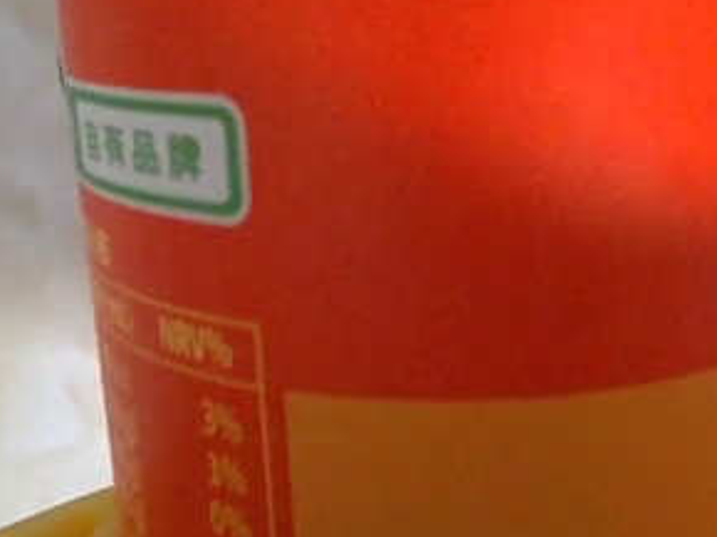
(1) I want to know how far point (124, 283) is from the camera. Give it in cm. No need to be exact. Return JSON.
Solution: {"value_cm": 6}
(2) Guess how far point (367, 332) is from the lens. Give it in cm. No need to be exact. Return JSON.
Solution: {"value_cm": 5}
(3) How much distance lies between point (367, 332) and point (124, 283), point to point? Give it in cm. No need to be exact. Return JSON.
Solution: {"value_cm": 2}
(4) Give the depth of point (631, 496) relative to the camera. Give it in cm. No need to be exact. Return JSON.
Solution: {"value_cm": 6}
(5) What's the depth of point (243, 162) in this frame? Give it in cm. No need to be exact. Return JSON.
Solution: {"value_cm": 5}
